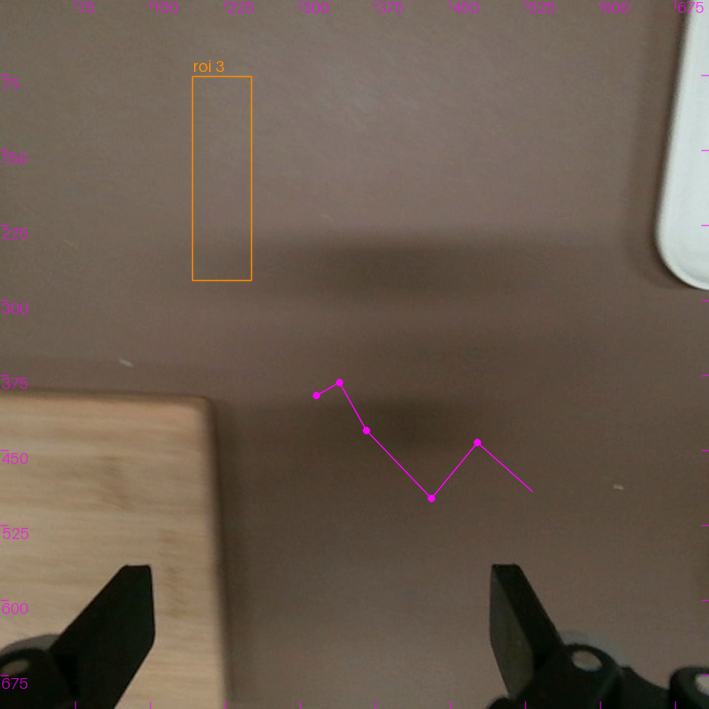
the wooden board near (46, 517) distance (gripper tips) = 27 cm.
